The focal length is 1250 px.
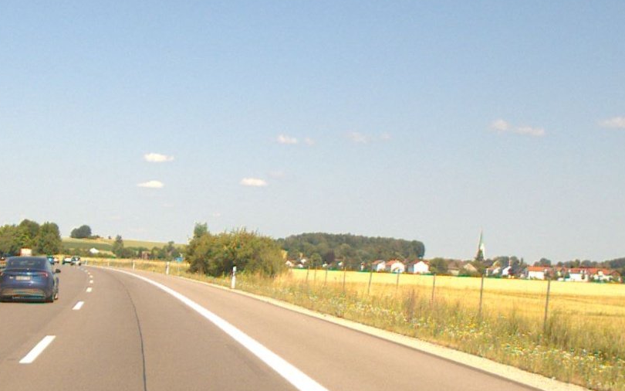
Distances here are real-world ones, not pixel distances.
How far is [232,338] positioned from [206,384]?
8.19m

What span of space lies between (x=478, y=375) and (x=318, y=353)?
369 centimetres

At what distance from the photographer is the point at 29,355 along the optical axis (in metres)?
18.5

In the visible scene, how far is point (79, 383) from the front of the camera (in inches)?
571

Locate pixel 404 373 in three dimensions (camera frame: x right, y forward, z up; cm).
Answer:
(121, 1660, -224)

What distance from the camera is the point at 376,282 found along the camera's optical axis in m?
45.7

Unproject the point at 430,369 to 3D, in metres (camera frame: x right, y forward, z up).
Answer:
(1.62, 17.43, -2.29)

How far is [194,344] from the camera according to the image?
69.5 feet

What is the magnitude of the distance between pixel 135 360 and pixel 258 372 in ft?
8.04

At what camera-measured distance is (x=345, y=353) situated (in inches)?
776

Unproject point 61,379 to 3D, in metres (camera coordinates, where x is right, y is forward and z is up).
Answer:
(-3.08, 15.03, -2.14)

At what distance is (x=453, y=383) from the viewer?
15423 mm

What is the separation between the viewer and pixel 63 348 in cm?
1961

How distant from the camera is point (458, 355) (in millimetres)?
20186

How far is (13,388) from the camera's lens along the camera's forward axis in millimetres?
13759
